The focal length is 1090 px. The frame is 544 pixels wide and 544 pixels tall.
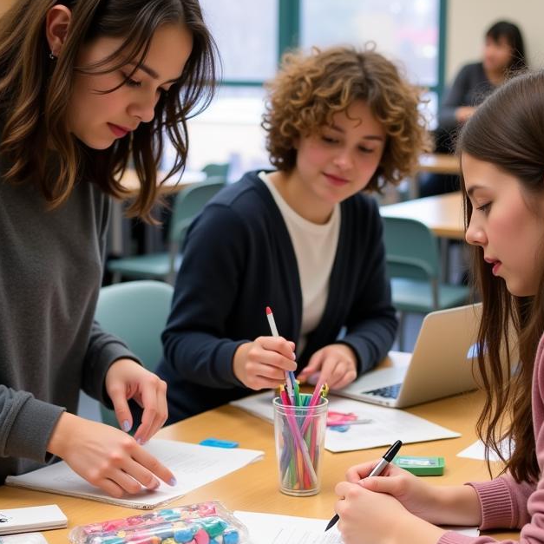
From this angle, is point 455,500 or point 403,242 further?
point 403,242

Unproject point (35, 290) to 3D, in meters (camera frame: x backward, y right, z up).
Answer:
(-1.57, -0.34, -0.03)

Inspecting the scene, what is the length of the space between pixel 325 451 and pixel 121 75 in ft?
2.05

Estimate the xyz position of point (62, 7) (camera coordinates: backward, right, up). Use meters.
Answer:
(-1.48, -0.28, 0.36)

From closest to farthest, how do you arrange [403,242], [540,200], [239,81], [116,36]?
[540,200], [116,36], [403,242], [239,81]

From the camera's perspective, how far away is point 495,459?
1.61 metres

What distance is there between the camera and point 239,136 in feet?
27.3

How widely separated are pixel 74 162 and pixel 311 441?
513 millimetres

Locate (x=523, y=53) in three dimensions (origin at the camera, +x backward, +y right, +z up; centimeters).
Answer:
(-708, 165, 143)

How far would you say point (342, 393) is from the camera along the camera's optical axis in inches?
76.9

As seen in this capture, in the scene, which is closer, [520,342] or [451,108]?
[520,342]

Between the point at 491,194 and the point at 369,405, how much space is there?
2.42ft

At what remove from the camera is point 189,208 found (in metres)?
4.75

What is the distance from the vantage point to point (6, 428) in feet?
4.58

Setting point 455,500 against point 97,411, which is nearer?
point 455,500

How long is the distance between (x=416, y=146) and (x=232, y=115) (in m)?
6.17

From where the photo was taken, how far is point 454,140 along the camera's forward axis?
4.75 feet

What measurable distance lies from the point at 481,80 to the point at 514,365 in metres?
5.24

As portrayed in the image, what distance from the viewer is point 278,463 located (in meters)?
1.46

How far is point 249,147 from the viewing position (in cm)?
831

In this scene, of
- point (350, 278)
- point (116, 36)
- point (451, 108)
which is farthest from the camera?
point (451, 108)

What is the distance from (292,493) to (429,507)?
0.20 meters

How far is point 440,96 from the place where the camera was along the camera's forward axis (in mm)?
7569
